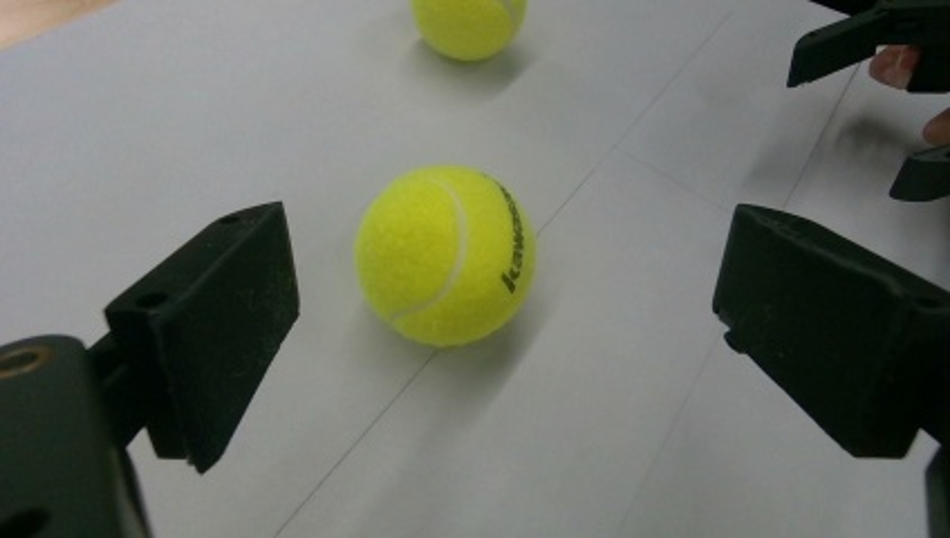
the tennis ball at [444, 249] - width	0.061 m
